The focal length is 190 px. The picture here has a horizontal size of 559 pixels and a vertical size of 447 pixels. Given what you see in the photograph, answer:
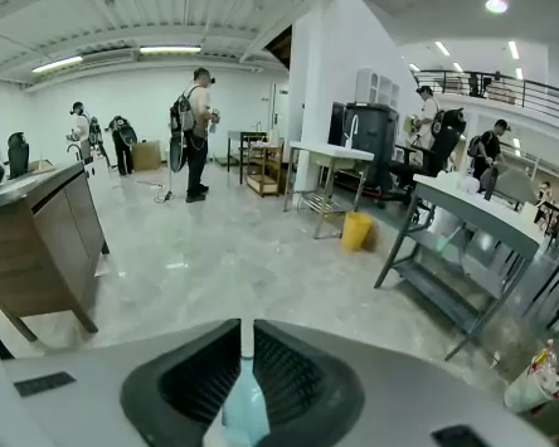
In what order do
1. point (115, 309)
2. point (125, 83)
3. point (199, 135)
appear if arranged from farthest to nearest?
point (125, 83) > point (199, 135) > point (115, 309)

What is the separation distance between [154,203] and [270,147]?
1.616 m

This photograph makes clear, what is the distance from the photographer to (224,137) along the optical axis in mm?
4491

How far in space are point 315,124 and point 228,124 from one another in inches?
130.18

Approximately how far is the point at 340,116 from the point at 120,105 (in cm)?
449.6

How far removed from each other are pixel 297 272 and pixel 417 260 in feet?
2.876

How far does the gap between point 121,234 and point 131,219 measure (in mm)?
300

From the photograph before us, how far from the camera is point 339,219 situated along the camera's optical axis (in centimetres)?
213.2

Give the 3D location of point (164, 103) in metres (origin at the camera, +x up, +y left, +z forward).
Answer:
(2.786, 2.529, 3.433)

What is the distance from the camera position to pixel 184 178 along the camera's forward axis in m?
3.052

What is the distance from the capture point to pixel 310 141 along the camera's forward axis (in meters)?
2.016

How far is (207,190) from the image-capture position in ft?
8.160

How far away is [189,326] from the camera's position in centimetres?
80.2

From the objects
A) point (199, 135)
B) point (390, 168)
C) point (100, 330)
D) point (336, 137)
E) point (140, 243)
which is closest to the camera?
point (100, 330)

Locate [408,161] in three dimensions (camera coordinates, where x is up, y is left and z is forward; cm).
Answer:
(64.9, -139.0, 185.1)

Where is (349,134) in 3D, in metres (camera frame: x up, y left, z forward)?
(1.045, -0.844, 2.124)

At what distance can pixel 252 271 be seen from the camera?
48.97 inches

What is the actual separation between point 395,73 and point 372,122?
2349mm

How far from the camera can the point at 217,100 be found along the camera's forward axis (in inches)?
157.87

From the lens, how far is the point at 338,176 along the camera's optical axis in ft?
7.604

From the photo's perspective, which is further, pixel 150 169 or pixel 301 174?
pixel 150 169

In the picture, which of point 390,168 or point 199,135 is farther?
point 199,135

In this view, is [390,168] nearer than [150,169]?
Yes
